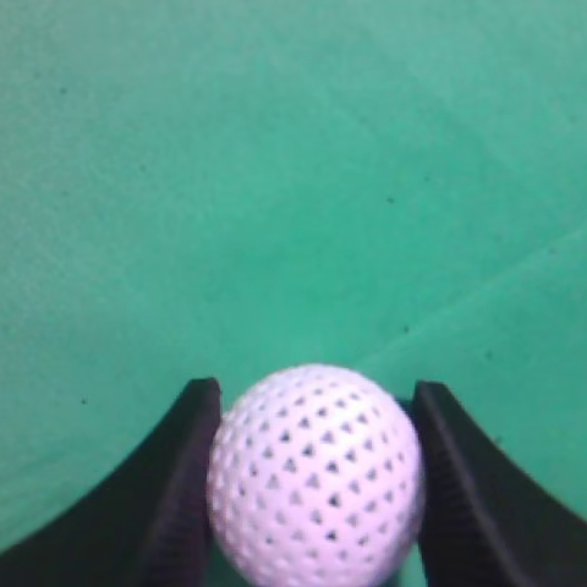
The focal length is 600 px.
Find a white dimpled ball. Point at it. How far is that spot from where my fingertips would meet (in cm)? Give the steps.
Where the fingertips would meet: pixel (320, 431), depth ≈ 12.0 cm
White dimpled ball: pixel (316, 479), depth ≈ 9.1 cm
Ahead = object depth - fingertip depth = 9.1 - 12.0 = -2.9 cm
Right of the fingertips ≈ -0.1 cm
Down from the fingertips ≈ -0.1 cm
Total distance = √(ahead² + right² + down²) = √((-2.9)² + (-0.1)² + (-0.1)²) = 2.9 cm
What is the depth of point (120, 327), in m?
0.12
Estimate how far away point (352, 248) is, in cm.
12.7
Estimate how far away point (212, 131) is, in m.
0.12
